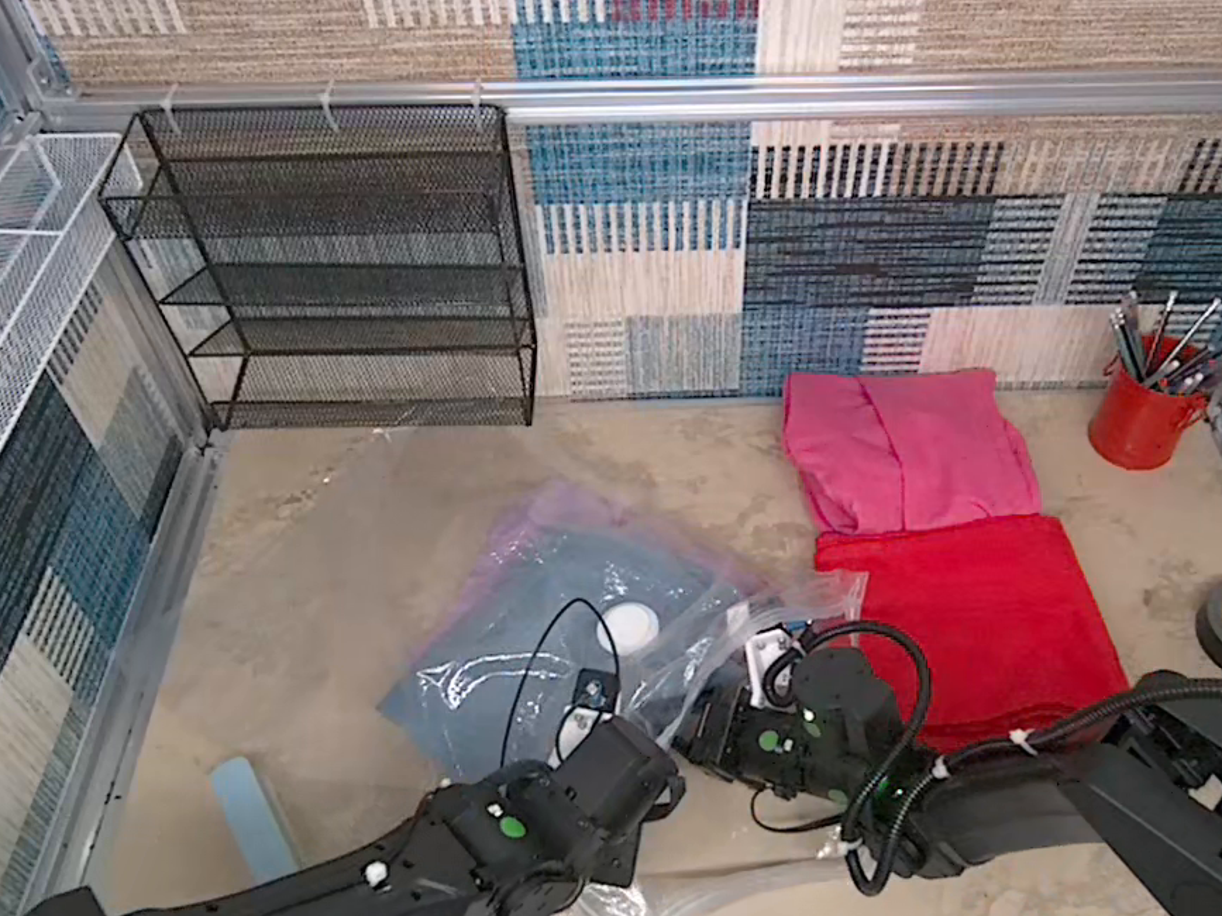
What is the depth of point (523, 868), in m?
0.596
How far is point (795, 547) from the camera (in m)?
1.097
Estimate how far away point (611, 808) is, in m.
0.665
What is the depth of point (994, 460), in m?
1.096
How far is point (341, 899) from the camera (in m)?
0.528
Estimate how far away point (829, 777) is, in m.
0.777
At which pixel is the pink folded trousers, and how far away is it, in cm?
(881, 450), 110.6 cm
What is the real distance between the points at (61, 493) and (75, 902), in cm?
65.3
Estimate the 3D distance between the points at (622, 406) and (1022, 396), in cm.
46.9
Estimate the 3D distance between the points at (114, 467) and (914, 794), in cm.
85.7
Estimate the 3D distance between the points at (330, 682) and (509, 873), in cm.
45.8
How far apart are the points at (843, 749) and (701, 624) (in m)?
0.190
